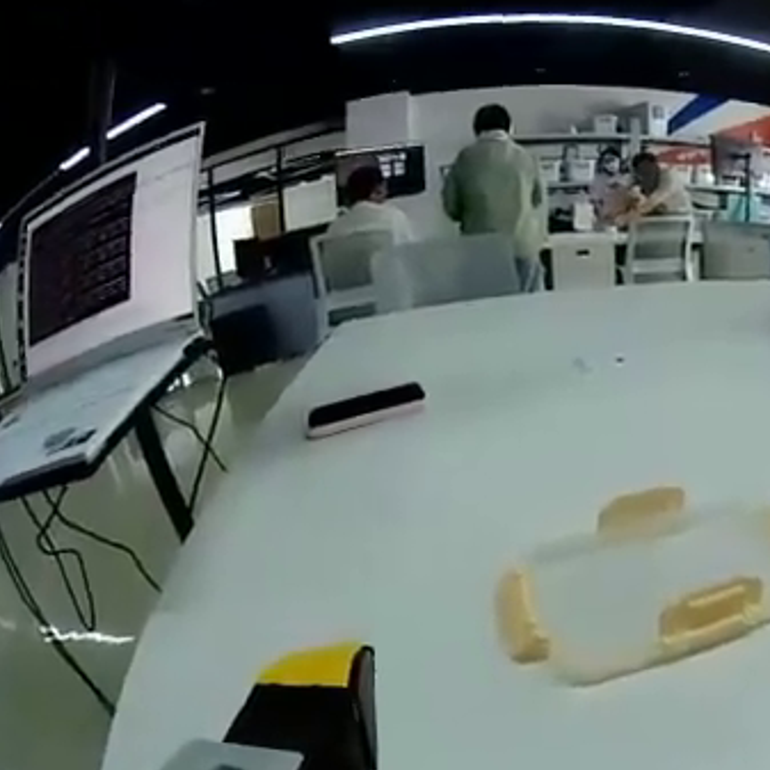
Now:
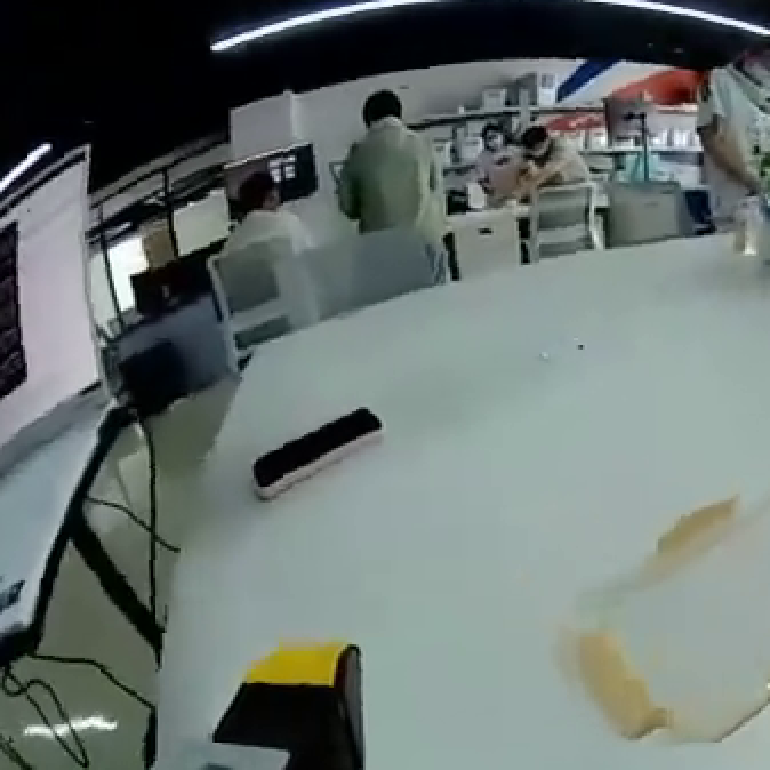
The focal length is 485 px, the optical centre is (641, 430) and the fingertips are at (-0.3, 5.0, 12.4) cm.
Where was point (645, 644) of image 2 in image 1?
[559, 595]
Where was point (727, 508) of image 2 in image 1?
[673, 500]
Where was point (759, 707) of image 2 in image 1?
[637, 668]
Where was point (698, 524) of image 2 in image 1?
[640, 508]
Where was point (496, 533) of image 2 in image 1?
[485, 493]
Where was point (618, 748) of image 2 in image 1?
[502, 668]
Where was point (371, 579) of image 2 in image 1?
[372, 516]
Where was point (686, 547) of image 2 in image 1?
[626, 528]
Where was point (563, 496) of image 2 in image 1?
[550, 475]
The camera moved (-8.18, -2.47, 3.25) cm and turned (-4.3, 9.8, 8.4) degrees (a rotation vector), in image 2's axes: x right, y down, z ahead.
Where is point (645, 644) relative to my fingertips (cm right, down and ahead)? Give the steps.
In image 1: (559, 595)
Lens distortion: small
Without the rotation = (559, 595) rotated by (4.3, -9.8, -8.4) degrees = (497, 577)
Parallax in x = 497 − 645 = -148 px
Pixels from centre = 497 − 641 = -144 px
Depth = (focal length × move right − pixels from centre × move ahead) ÷ parallax = (485 × (-8.18) − (-144) × 3.25) ÷ (-148) = (-3967.3 − (-468)) ÷ (-148) = -3499.3 ÷ (-148) = 23.6 cm
Right of the camera ≈ 0.2 cm
Down from the camera ≈ 11.2 cm
From the fingertips = (right, down, depth) − fingertips = (0.2, 11.2, 23.6) − (-0.3, 5.0, 12.4) = (0.5, 6.2, 11.2) cm
Between the fingers? no
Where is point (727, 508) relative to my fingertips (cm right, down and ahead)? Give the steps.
In image 1: (673, 500)
Lens distortion: small
Without the rotation = (673, 500) rotated by (4.3, -9.8, -8.4) degrees = (597, 464)
Parallax in x = 597 − 727 = -130 px
Pixels from centre = 597 − 641 = -44 px
Depth = (focal length × move right − pixels from centre × move ahead) ÷ parallax = (485 × (-8.18) − (-44) × 3.25) ÷ (-130) = (-3967.3 − (-143)) ÷ (-130) = -3824.3 ÷ (-130) = 29.4 cm
Right of the camera = (x − centre x) × depth ÷ focal length = (727 − 641) × 29.4 ÷ 485 = 5.2 cm
Down from the camera = (y − centre y) × depth ÷ focal length = (508 − 430) × 29.4 ÷ 485 = 4.7 cm
From the fingertips = (right, down, depth) − fingertips = (5.2, 4.7, 29.4) − (-0.3, 5.0, 12.4) = (5.5, -0.3, 17.0) cm
Between the fingers? no
